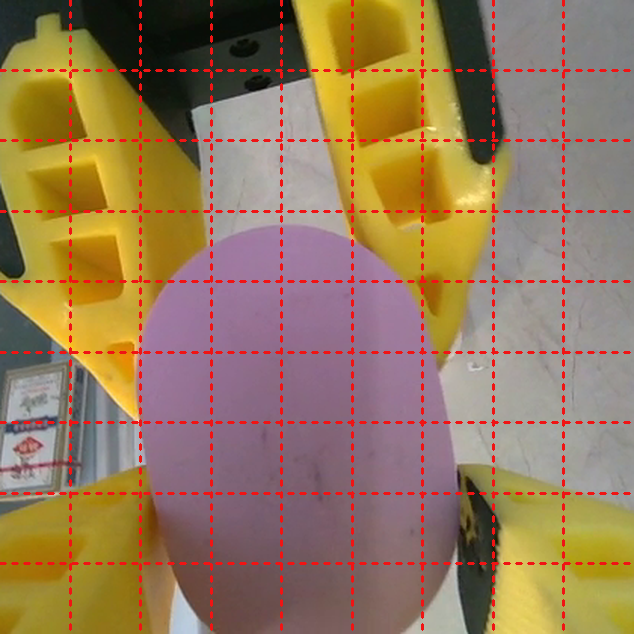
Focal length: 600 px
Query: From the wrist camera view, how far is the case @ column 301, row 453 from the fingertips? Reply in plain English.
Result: Something like 21 millimetres.
